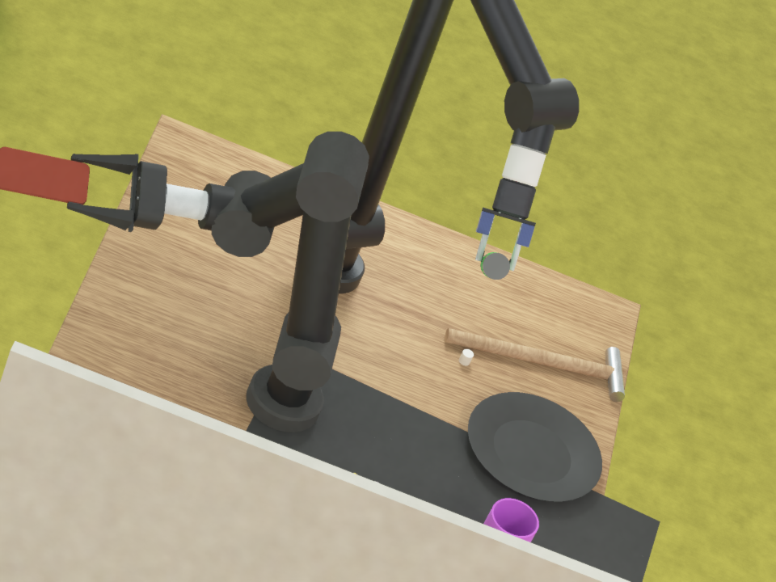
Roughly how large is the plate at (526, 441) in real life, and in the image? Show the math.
Physical size ≈ 24.1 cm
Endpoints: (472, 410), (597, 482)
Apparent size = √((597 - 472)² + (482 - 410)²) = 144 px
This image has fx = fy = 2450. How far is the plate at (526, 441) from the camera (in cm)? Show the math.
Distance from the camera = focal length × physical size / apparent size = 2450 × 24.1 / 144 = 410.0 cm
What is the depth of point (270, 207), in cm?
376.6
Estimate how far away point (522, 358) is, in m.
4.268
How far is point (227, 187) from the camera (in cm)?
385.2
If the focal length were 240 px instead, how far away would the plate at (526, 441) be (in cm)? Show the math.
Distance from the camera = focal length × physical size / apparent size = 240 × 24.1 / 144 = 40.2 cm
